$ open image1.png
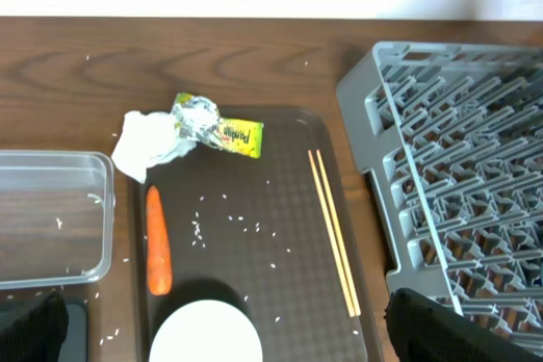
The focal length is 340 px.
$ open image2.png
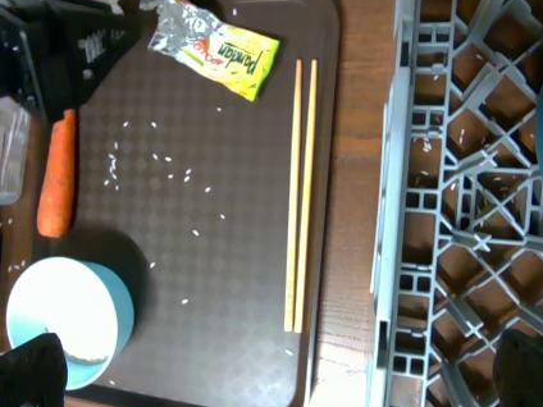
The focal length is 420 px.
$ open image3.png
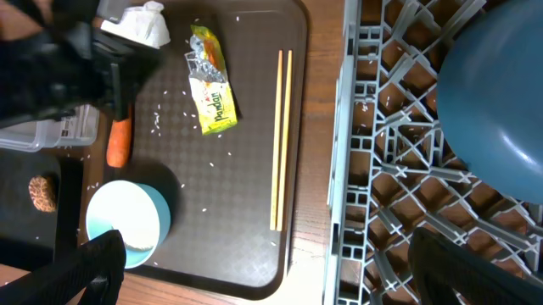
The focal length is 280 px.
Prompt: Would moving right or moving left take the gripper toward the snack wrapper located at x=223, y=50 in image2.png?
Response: left

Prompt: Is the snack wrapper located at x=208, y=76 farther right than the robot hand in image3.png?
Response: No.

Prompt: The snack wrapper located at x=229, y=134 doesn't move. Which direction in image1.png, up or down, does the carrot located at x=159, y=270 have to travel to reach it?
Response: up

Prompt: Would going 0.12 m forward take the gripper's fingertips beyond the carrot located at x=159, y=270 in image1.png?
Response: No.

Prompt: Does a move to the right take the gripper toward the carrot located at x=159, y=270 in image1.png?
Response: No.

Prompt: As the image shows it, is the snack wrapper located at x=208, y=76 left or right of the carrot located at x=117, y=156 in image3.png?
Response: right

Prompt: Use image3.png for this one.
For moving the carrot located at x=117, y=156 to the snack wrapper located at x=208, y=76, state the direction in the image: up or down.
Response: up

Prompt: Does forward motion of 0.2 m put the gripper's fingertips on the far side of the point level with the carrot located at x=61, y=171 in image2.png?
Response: No.

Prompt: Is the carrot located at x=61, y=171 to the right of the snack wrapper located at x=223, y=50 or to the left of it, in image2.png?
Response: left

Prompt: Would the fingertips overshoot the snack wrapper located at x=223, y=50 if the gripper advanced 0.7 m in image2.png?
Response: Yes.

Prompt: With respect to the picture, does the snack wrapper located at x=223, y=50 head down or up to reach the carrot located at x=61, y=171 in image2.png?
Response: down

